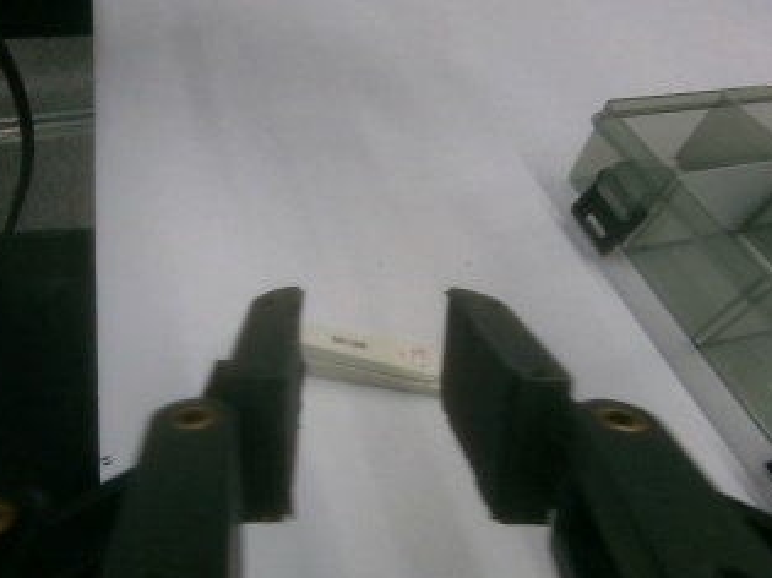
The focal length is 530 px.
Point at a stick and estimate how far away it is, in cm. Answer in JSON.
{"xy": [371, 351], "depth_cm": 17.4}
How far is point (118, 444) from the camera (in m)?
0.164
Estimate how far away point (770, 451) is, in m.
0.175
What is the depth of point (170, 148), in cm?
24.4
